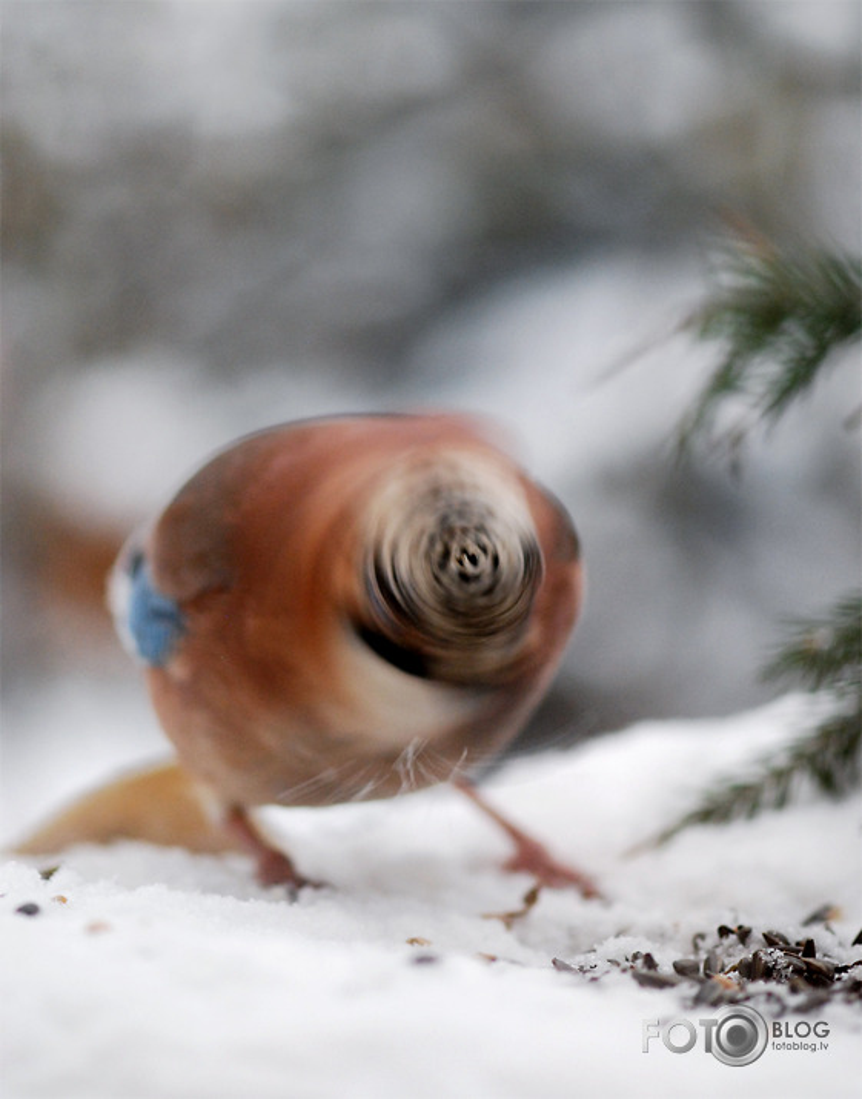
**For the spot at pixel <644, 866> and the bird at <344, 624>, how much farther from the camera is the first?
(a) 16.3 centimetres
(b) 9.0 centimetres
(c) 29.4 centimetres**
a

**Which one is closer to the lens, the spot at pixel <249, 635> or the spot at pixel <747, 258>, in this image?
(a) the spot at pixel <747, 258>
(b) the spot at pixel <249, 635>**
b

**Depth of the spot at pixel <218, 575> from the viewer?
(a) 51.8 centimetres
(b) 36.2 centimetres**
a

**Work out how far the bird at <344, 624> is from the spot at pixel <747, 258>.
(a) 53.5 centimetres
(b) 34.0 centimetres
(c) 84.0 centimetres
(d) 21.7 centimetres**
d

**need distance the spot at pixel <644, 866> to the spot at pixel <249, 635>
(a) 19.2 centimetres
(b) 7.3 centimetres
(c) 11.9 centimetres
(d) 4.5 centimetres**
a

